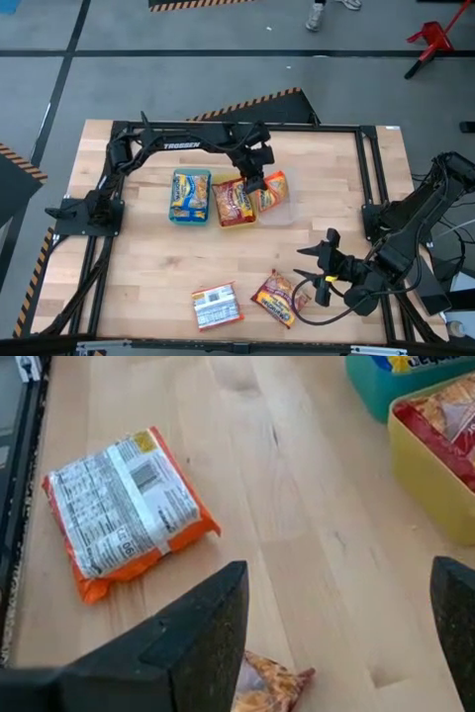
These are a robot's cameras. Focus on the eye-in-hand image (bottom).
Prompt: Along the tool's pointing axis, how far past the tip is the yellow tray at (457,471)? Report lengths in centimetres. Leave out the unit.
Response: 20.6

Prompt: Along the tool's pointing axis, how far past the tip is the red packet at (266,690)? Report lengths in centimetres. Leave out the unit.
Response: 10.0

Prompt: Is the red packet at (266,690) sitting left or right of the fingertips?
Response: left

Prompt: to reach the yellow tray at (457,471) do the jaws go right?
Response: yes

